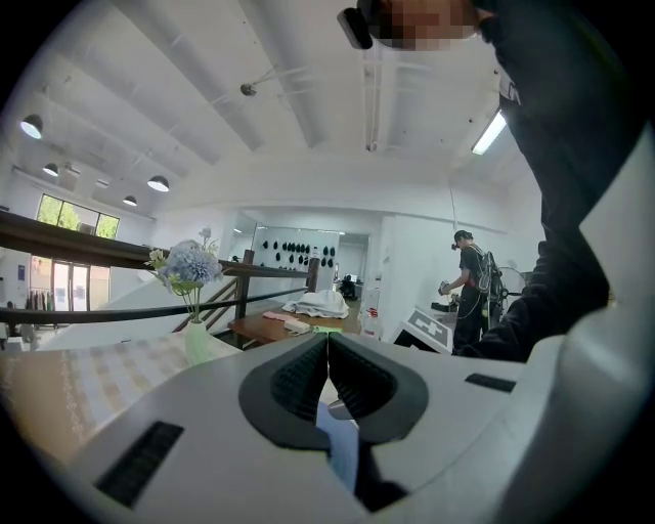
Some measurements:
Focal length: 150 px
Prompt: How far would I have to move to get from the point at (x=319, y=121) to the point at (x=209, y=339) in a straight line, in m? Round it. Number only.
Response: 3.3

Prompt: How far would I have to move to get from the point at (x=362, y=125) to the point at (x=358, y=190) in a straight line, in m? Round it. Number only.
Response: 1.2

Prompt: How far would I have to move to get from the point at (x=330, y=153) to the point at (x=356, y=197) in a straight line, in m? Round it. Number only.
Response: 1.2

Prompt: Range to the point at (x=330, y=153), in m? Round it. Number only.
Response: 2.7

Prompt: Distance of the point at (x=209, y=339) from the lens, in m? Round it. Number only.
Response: 0.4

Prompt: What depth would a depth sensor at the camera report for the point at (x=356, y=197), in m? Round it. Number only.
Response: 2.5

